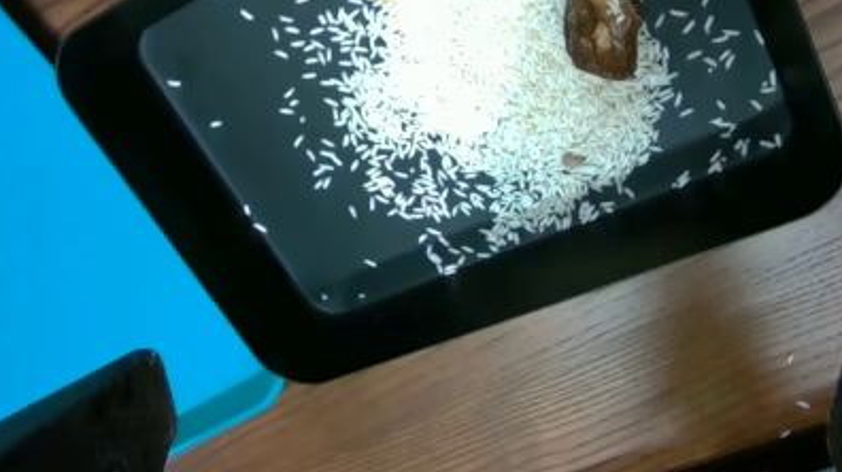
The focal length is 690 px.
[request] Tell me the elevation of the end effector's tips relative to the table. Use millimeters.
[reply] About 208 mm
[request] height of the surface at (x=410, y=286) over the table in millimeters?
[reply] About 0 mm
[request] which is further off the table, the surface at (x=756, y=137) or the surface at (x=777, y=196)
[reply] The surface at (x=777, y=196)
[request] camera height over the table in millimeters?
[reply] About 281 mm
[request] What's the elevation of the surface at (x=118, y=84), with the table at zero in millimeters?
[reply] About 19 mm
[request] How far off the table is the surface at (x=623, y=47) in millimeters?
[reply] About 26 mm
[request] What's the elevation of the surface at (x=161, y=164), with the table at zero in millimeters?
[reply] About 23 mm
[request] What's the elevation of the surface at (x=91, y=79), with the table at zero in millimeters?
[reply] About 30 mm
